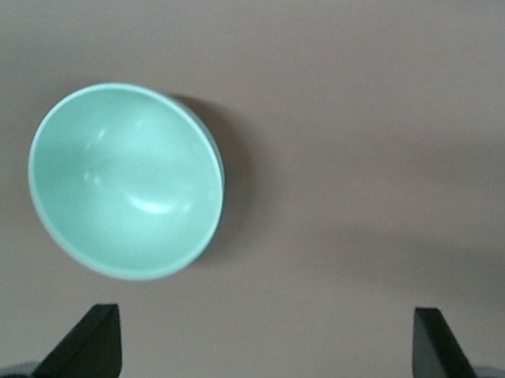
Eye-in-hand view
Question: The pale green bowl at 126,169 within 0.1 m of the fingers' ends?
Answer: nope

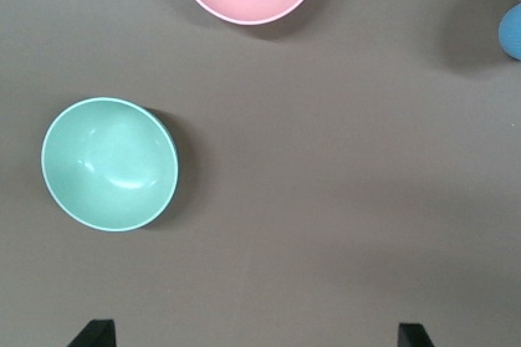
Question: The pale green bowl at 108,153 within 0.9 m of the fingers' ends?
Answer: yep

